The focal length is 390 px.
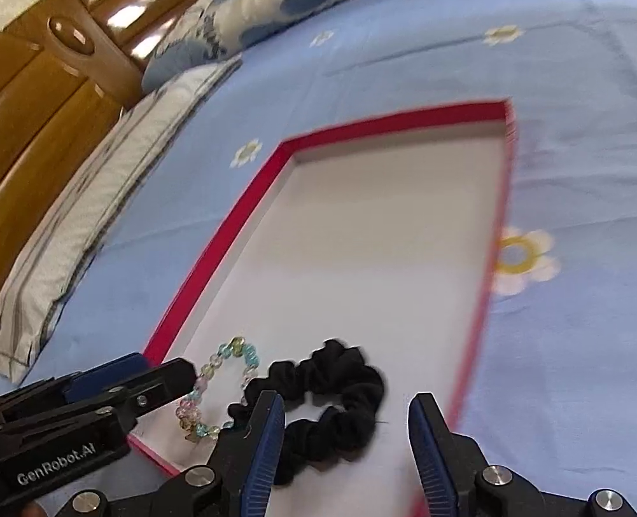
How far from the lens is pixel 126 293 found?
397 mm

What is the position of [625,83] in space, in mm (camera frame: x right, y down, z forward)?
(234, -147, 215)

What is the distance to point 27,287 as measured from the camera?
0.495 meters

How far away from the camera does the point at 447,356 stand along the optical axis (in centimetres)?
17.2

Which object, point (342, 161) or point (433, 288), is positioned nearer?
point (433, 288)

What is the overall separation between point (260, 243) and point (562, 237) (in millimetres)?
220

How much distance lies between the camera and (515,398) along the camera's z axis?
0.143 meters

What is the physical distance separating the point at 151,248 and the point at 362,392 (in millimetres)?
346

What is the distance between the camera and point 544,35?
0.306m

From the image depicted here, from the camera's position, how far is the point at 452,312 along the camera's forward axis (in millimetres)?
186

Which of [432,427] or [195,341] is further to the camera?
[195,341]

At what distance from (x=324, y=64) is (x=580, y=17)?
345 millimetres

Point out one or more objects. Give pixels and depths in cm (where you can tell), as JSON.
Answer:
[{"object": "red-rimmed white tray", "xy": [497, 220], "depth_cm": 20.3}, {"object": "black scrunchie", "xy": [326, 406]}, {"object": "pastel bead bracelet", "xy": [214, 392]}]

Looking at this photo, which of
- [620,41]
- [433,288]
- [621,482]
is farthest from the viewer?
[620,41]

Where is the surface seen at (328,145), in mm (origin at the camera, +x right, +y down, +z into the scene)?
(8, -102, 344)

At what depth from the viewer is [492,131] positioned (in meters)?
0.254

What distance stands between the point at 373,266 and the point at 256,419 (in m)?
0.148

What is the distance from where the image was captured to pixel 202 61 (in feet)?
2.791
